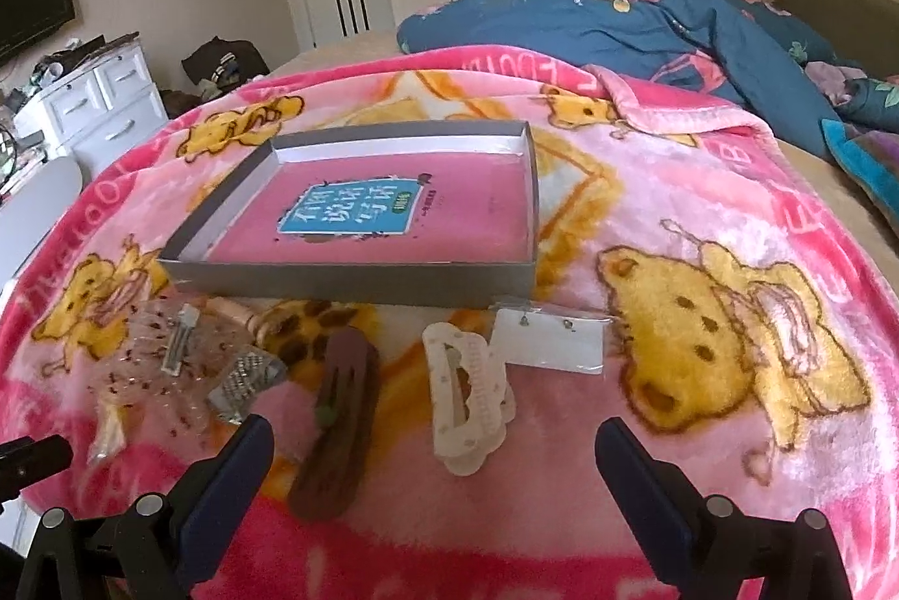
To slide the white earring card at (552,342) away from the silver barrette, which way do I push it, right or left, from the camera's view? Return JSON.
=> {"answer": "right"}
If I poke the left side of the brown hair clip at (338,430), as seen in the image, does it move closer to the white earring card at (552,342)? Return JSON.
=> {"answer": "yes"}
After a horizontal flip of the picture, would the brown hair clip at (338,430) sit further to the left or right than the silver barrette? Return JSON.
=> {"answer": "left"}
